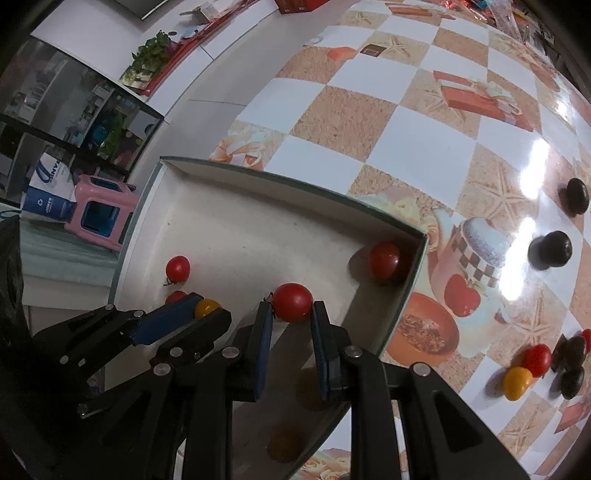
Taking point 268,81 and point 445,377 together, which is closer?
point 445,377

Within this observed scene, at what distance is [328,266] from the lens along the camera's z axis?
0.13m

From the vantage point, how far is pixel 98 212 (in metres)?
0.98

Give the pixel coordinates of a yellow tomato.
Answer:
(517, 382)

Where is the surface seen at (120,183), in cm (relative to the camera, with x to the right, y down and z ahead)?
(-107.1, -44.0, 109.4)

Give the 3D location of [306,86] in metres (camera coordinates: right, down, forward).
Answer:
(0.015, -0.148, 0.162)

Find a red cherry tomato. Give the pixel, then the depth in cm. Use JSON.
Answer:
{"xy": [293, 302], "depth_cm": 11.4}

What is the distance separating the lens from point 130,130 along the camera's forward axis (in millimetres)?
1042

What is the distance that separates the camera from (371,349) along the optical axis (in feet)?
0.33

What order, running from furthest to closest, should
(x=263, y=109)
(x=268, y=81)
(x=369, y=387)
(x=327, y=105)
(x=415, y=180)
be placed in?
(x=268, y=81)
(x=263, y=109)
(x=327, y=105)
(x=415, y=180)
(x=369, y=387)

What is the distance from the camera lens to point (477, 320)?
9.4 cm

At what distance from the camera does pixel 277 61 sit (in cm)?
96.2

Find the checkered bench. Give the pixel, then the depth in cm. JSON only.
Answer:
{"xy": [417, 122], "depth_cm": 12.4}

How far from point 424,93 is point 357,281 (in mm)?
159

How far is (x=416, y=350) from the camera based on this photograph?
10.6 cm

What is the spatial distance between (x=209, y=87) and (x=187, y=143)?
1.547ft

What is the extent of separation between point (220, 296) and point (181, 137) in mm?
1344

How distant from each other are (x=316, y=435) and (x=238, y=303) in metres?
0.10

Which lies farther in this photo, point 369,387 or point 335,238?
point 335,238

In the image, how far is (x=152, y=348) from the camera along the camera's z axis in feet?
0.56
